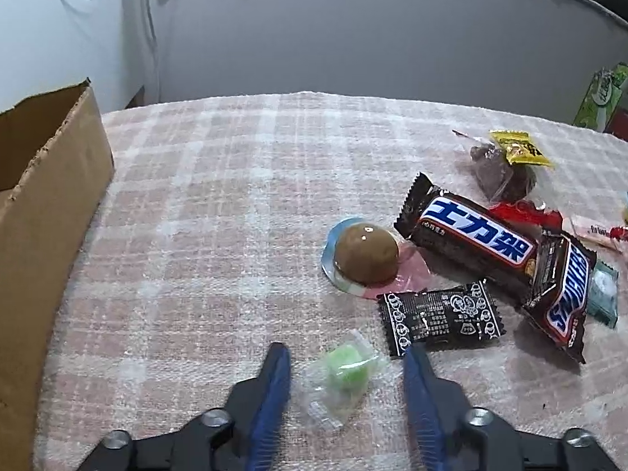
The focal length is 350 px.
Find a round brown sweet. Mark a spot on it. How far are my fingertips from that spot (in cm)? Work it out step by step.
Where the fingertips would meet: at (346, 353), depth ~ 13.1 cm
Round brown sweet: at (364, 248), depth ~ 14.3 cm
Ahead = object depth - fingertip depth = 14.3 - 13.1 = 1.2 cm
Right of the fingertips ~ 0.8 cm
Down from the fingertips ~ -4.1 cm
Straight-line distance = sqrt(ahead**2 + right**2 + down**2) = sqrt(1.2**2 + 0.8**2 + (-4.1)**2) = 4.3 cm
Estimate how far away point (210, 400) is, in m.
0.109
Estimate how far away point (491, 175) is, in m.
0.193
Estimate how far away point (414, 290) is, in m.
0.146
